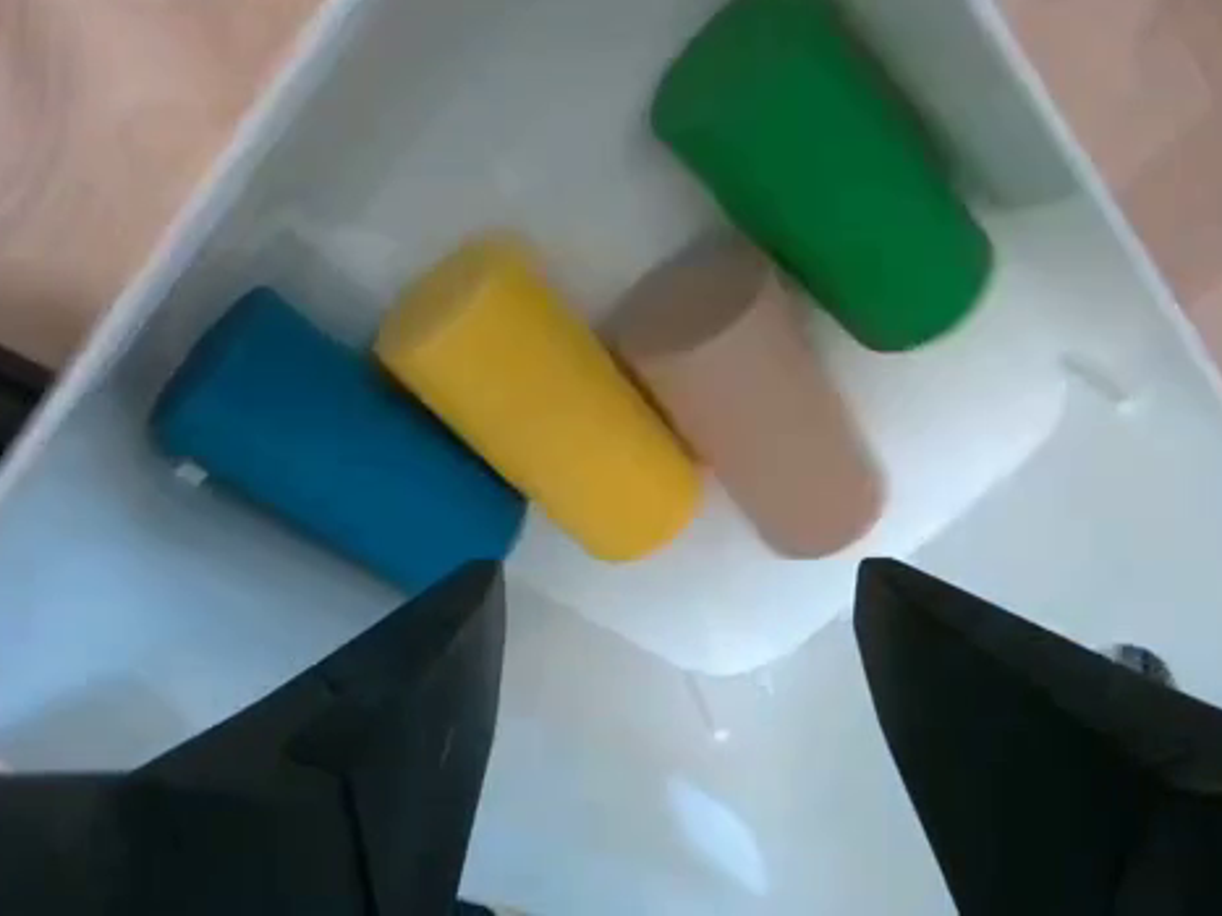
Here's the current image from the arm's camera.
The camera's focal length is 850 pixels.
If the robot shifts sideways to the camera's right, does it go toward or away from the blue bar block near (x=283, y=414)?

Away from.

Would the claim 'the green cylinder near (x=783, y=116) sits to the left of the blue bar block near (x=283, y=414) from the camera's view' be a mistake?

Yes.

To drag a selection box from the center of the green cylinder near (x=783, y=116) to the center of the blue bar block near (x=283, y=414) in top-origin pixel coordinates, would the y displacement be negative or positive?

Positive.

